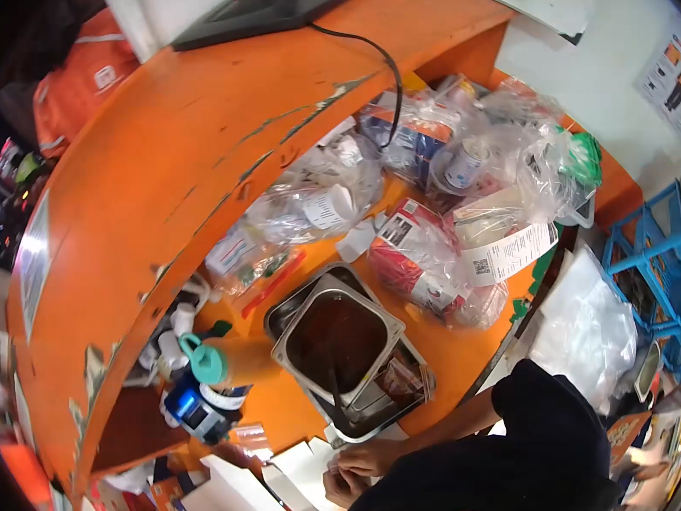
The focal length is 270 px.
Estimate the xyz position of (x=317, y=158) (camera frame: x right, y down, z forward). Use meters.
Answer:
(-0.040, -0.163, 0.425)

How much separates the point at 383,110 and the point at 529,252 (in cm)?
35.5

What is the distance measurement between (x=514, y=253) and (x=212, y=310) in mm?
607

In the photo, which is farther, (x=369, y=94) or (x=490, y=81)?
(x=490, y=81)

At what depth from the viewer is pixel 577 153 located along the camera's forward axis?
1.399 ft

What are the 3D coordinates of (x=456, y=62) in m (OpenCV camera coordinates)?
(0.340, -0.604, 0.599)

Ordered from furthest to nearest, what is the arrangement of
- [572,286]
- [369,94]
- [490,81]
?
1. [490,81]
2. [572,286]
3. [369,94]

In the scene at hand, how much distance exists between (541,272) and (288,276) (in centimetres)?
57.4

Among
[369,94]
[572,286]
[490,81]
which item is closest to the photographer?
[369,94]

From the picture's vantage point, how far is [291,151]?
7.14 inches

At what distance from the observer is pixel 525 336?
17.22 inches

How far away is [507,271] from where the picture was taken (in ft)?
1.019

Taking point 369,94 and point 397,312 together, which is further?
point 397,312

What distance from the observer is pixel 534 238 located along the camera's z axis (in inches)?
12.19

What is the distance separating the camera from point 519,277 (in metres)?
0.491

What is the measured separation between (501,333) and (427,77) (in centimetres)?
77.9

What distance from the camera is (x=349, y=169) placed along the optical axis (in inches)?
17.22

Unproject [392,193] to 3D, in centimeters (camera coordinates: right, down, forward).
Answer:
(11.4, -13.8, 56.9)

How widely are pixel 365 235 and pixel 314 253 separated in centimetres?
11.3

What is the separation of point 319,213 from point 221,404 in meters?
0.408

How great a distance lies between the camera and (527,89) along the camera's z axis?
0.492 metres

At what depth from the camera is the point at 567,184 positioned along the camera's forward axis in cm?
23.1
